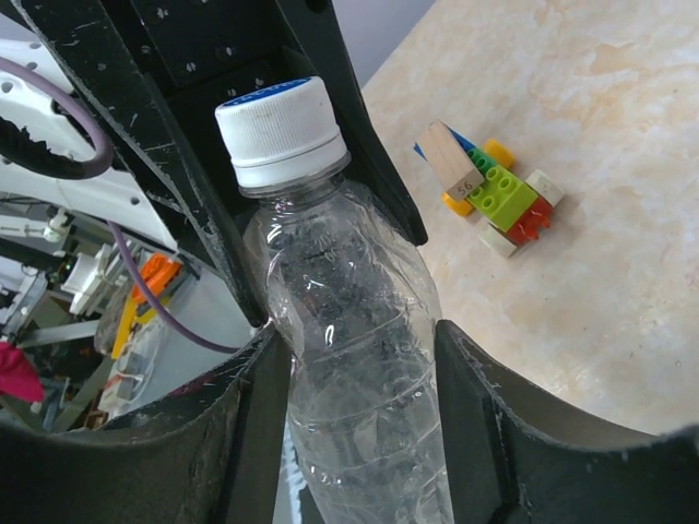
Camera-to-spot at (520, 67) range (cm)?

41.6 centimeters

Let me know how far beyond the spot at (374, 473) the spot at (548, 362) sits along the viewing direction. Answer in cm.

14.2 centimeters

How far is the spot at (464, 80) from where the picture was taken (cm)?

47.4 centimeters

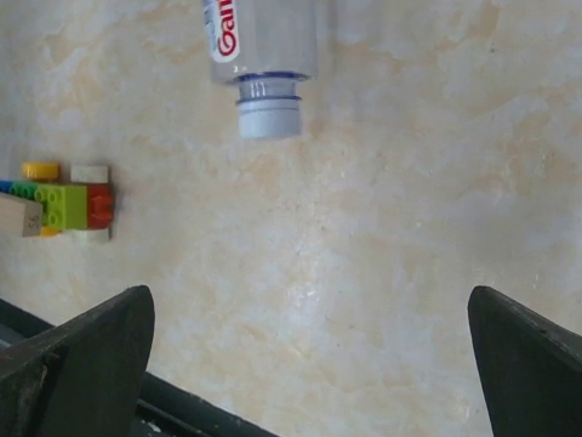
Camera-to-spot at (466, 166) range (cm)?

27.7 centimeters

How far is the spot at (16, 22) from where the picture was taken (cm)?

48.2 centimeters

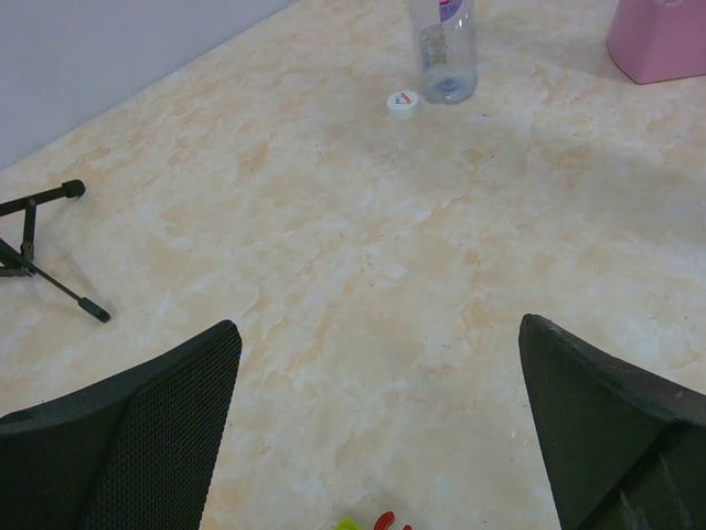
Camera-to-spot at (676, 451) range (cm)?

7.0 centimeters

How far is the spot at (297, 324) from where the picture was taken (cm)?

33.1 centimeters

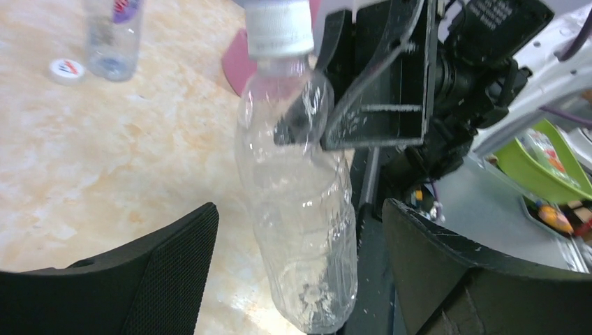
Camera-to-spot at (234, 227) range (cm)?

33.9 centimeters

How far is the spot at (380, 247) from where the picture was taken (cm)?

42.5 centimeters

